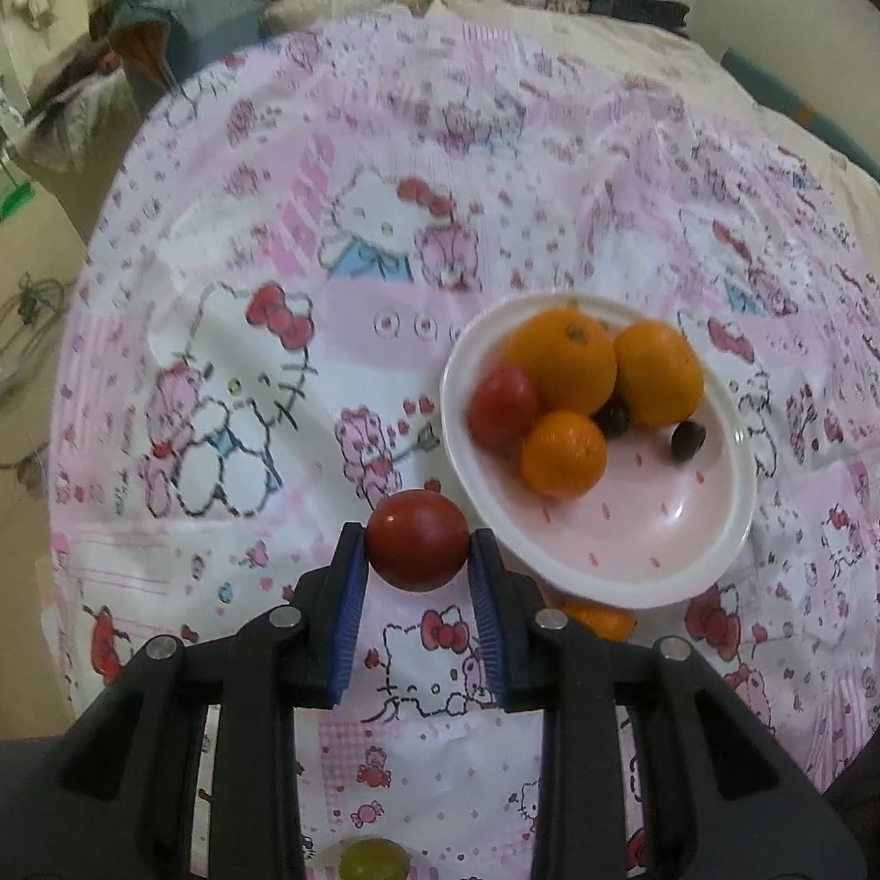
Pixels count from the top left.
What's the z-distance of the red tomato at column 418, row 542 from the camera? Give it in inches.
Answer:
4.3 inches
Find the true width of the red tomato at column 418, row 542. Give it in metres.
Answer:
0.029 metres
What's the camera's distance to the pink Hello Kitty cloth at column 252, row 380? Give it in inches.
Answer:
8.0 inches
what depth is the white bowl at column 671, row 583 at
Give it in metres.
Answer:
0.163 metres
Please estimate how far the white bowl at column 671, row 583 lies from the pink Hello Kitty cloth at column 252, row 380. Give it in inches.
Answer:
9.1 inches
